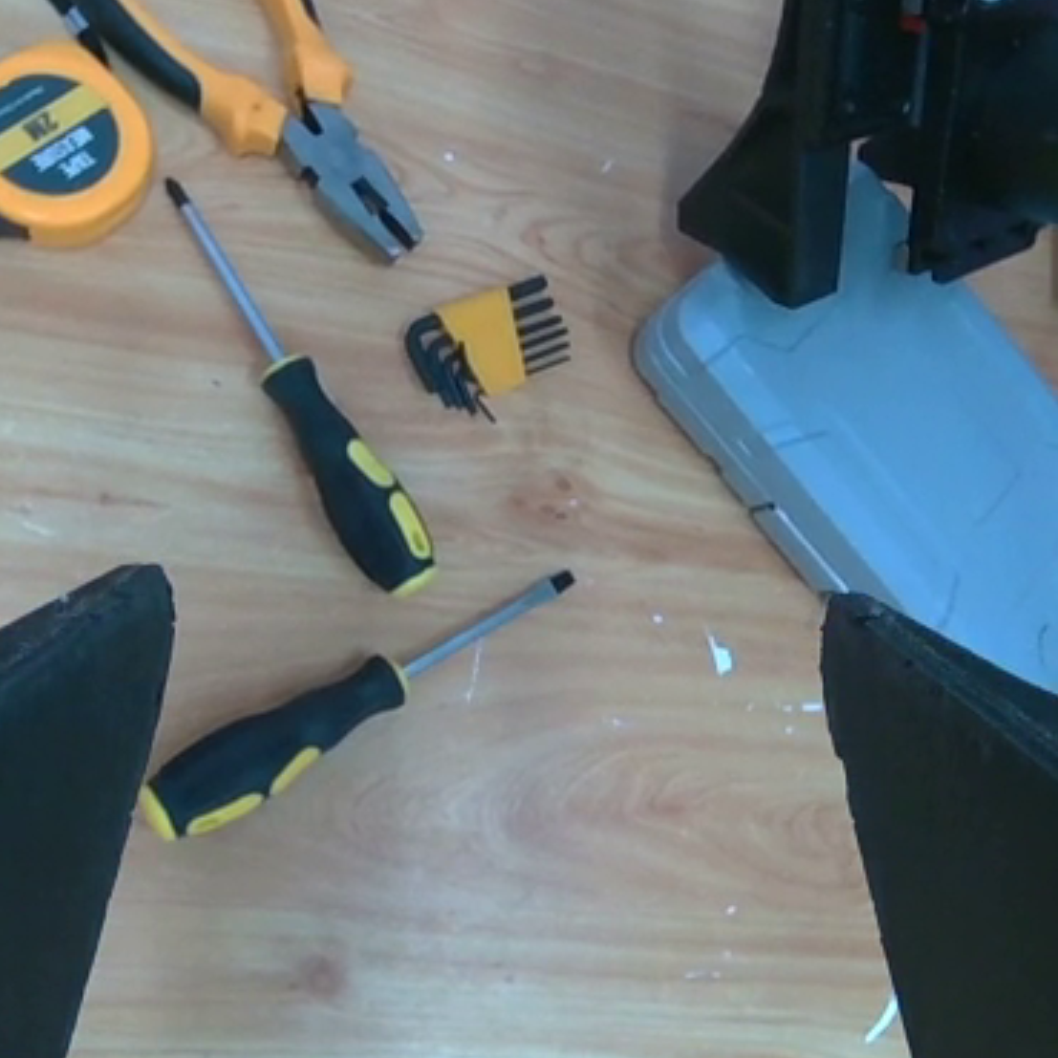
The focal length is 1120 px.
> Is the orange tape measure closer to the image's right edge than to its left edge?
No.
> If this photo were printed as a transparency, would the orange tape measure appear on the left or right when viewed face-up?
Left.
